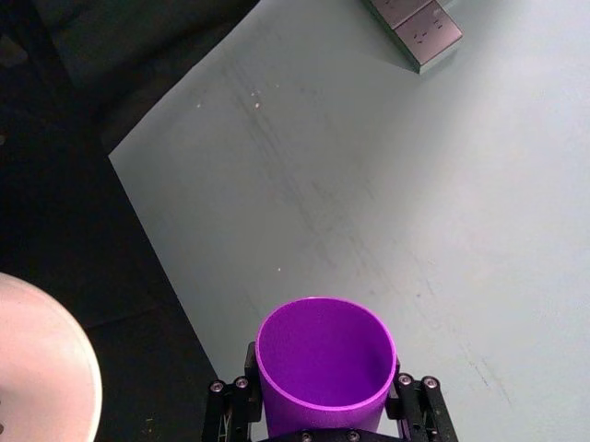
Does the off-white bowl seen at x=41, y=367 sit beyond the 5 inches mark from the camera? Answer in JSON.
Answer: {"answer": true}
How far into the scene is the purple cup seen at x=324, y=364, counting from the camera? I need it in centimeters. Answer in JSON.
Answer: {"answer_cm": 16.3}
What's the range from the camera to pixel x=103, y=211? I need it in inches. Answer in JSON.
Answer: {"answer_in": 17.3}
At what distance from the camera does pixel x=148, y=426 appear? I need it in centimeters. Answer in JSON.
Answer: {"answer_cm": 32.4}
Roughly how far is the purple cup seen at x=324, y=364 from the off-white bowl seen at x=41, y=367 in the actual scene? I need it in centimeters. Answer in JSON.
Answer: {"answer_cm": 18.6}
